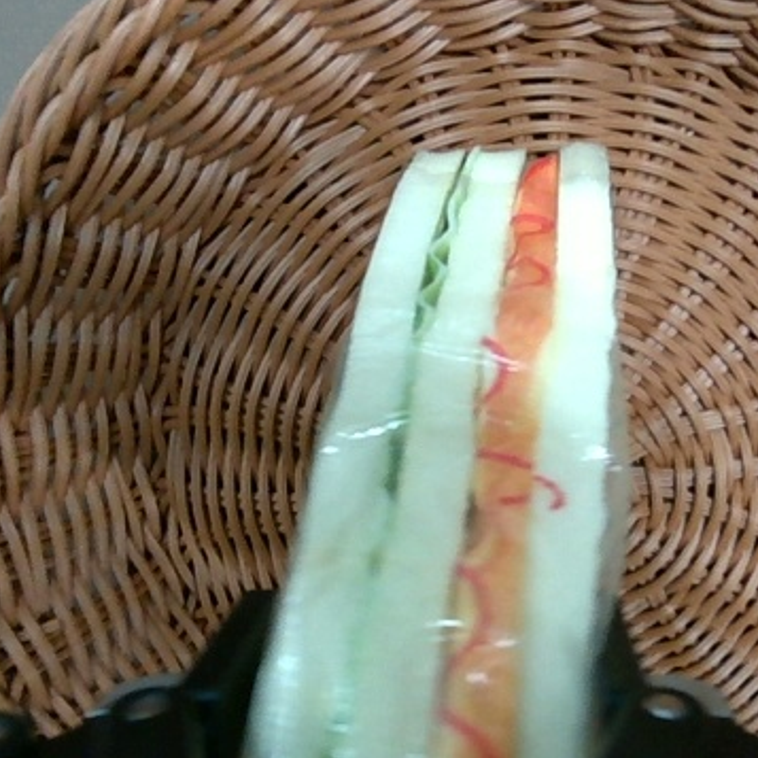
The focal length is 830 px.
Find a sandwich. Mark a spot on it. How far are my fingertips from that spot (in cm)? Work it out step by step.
Where the fingertips would meet: at (435, 627), depth: about 16.3 cm
Sandwich: at (459, 523), depth: about 13.9 cm
Ahead = object depth - fingertip depth = 13.9 - 16.3 = -2.4 cm
Right of the fingertips: about 0.6 cm
Down from the fingertips: about -2.5 cm
Total distance = sqrt(ahead^2 + right^2 + down^2) = sqrt((-2.4)^2 + 0.6^2 + (-2.5)^2) = 3.5 cm
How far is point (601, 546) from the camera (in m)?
0.14
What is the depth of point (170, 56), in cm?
17.7
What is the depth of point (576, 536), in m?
0.14
